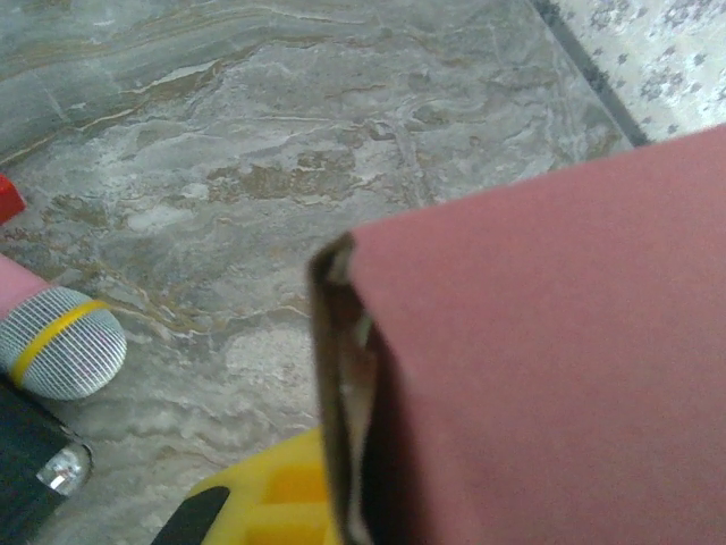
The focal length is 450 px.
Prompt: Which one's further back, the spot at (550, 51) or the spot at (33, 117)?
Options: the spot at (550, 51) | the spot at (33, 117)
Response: the spot at (550, 51)

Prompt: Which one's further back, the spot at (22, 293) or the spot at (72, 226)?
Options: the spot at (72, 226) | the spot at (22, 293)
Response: the spot at (72, 226)

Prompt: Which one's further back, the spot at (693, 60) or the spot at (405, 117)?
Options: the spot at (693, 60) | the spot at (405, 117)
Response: the spot at (693, 60)

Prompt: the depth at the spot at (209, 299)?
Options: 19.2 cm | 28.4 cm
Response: 28.4 cm

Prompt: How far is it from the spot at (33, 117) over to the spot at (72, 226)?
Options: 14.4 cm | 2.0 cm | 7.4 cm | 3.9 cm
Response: 7.4 cm

